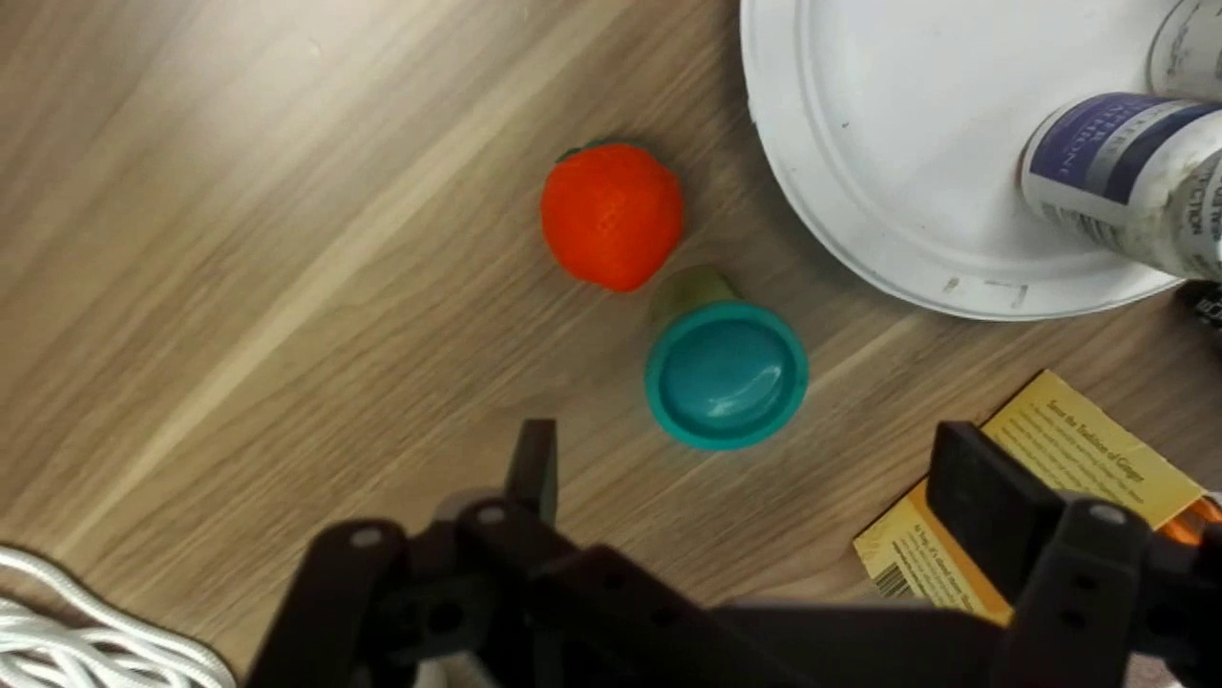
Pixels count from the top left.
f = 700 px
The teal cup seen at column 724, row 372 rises 5.5cm from the table.
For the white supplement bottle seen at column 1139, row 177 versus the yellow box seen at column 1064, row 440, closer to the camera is the white supplement bottle.
